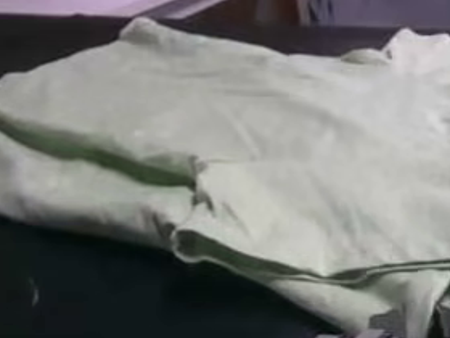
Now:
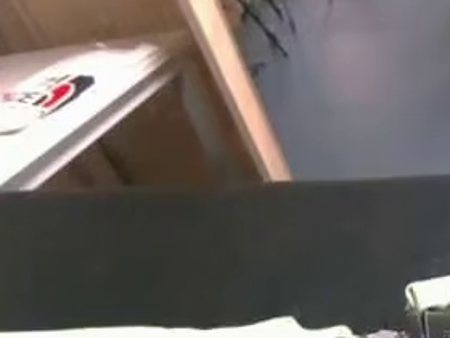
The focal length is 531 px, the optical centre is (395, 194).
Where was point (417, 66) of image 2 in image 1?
hidden
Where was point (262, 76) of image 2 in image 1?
hidden
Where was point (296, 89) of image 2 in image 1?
hidden
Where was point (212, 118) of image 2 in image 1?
hidden
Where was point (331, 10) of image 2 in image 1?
out of view
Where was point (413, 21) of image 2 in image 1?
[447, 21]
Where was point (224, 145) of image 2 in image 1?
hidden
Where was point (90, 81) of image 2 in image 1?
out of view
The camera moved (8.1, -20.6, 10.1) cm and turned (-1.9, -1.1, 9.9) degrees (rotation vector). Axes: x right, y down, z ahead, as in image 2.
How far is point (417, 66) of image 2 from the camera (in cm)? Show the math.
Same point in image 1: hidden, so can't triangulate
Depth ≈ 270.3 cm
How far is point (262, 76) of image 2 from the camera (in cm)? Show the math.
Same point in image 1: hidden, so can't triangulate
Depth ≈ 307.3 cm
